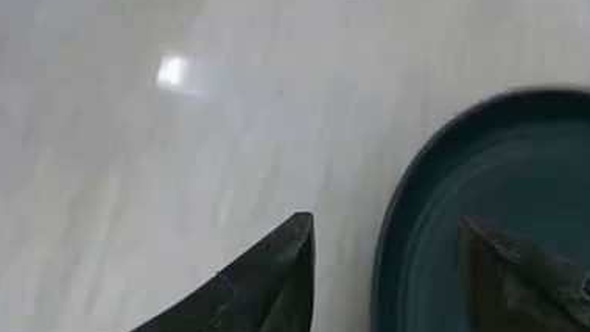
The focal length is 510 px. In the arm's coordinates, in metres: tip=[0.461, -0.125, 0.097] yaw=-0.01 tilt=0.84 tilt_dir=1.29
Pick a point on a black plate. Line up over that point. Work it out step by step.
Black plate: pixel (556, 162)
Spot straight below the gripper: (304, 300)
Gap right in the picture ≈ 0.113 m
Gap up in the picture ≈ 0.065 m
Picture right, in the arm's axes = (cos(yaw), sin(yaw)) = (cos(-0.01), sin(-0.01)) = (1.000, -0.010)
Picture up, in the arm's axes = (-sin(yaw), cos(yaw)) = (0.010, 1.000)
Move = gap right × picture right + gap up × picture up = 0.113 × (1.000, -0.010) + 0.065 × (0.010, 1.000) = (0.114, 0.064) m
Goal = tip + move = (0.461, -0.125) + (0.114, 0.064) = (0.575, -0.061) m
Distance to move = √(0.114² + 0.064²) = 0.131 m
Lined up to begin with (within 0.02 m)? 0.131 ≥ 0.02, so no
